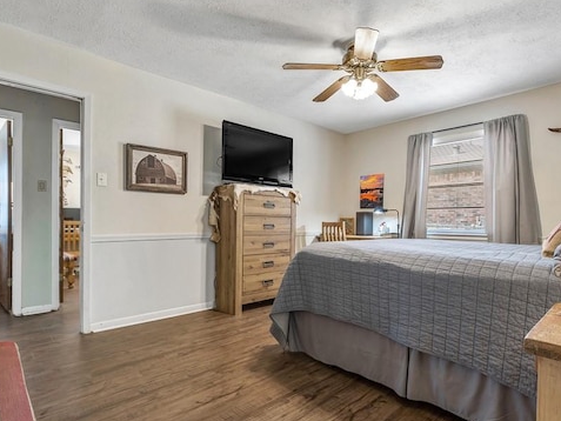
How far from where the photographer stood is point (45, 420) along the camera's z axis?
164 centimetres

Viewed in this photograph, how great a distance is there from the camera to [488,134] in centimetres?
344

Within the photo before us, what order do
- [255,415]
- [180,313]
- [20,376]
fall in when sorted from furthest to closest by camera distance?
1. [180,313]
2. [255,415]
3. [20,376]

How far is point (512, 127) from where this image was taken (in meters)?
3.25

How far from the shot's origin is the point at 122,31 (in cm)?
243

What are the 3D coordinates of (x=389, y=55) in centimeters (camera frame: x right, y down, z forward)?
(91, -128, 260)

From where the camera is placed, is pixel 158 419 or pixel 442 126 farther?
pixel 442 126

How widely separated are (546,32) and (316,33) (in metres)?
1.63

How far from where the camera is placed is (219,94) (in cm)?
360

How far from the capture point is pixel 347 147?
16.6ft

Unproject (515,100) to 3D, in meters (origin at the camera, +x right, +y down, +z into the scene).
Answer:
(2.51, -1.17, 3.28)

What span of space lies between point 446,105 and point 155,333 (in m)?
3.82

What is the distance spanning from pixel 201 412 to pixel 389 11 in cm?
253

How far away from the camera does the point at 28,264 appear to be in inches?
139

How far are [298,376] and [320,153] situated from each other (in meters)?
3.36

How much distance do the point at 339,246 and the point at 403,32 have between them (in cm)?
159

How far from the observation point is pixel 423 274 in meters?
1.62

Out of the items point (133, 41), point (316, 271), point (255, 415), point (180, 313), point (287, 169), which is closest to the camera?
point (255, 415)

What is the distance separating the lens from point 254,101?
3783mm

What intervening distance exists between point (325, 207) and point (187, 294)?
2349 millimetres

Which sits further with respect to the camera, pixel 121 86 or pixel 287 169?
pixel 287 169

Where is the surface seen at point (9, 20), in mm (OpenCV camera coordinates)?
(-1864, -1322, 2354)

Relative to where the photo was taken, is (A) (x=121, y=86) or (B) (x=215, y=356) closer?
(B) (x=215, y=356)
